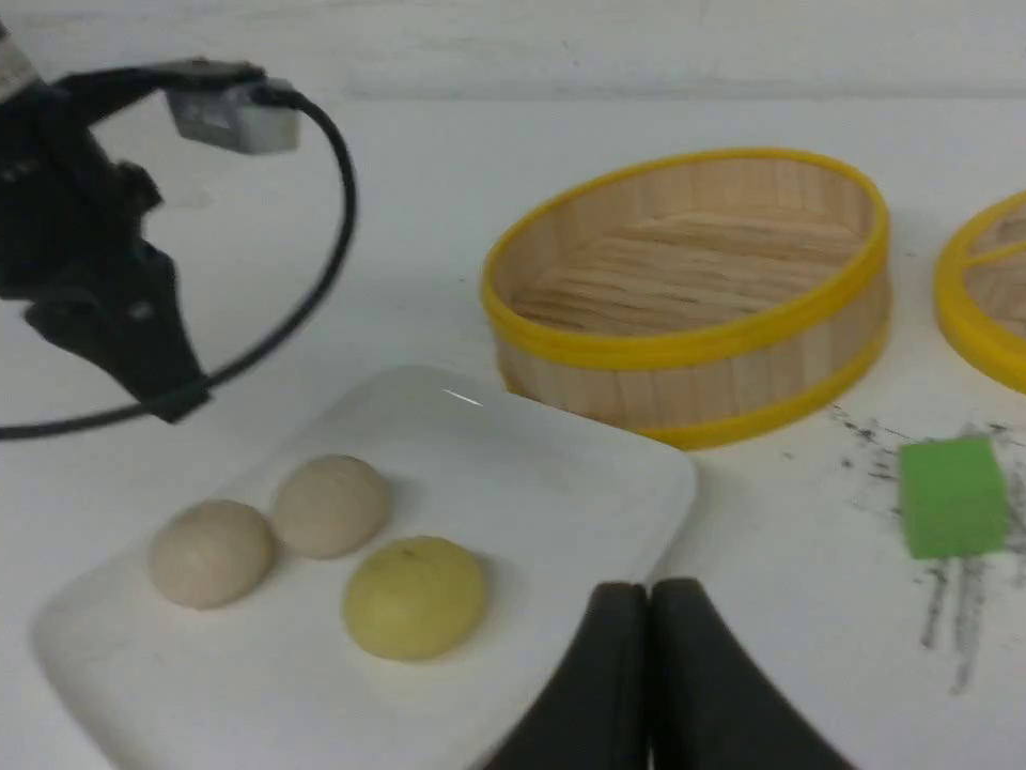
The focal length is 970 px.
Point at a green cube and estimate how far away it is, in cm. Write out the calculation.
Location: (953, 490)
Endpoints: (947, 441), (959, 555)
Span in the image = √((959 - 947)² + (555 - 441)²) = 115 px
Actual span ≈ 4.5 cm
Distance = focal length · actual span / span in the image = 970 · 4.5 / 115 = 38.0 cm
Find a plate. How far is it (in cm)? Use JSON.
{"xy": [236, 688], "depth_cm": 40.0}
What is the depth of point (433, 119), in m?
1.002
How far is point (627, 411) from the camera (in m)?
0.467
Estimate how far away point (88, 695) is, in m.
0.414
